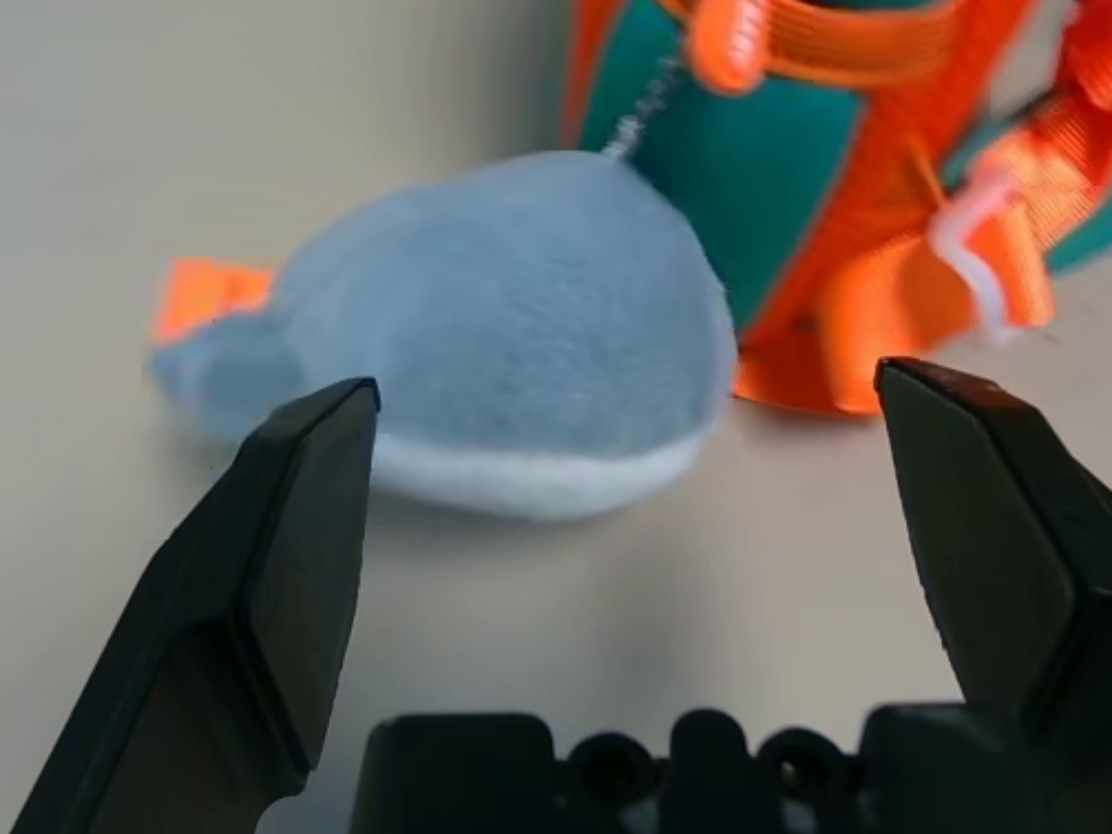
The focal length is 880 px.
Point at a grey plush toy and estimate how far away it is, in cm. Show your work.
Location: (491, 328)
Edge pixels: (398, 193), (490, 514)
Apparent size = √((490 - 398)² + (514 - 193)²) = 334 px
Real size ≈ 6.2 cm
Depth = focal length · real size / apparent size = 880 · 6.2 / 334 = 16.3 cm
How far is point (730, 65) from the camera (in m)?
0.14
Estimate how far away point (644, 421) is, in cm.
15.8
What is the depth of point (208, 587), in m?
0.08
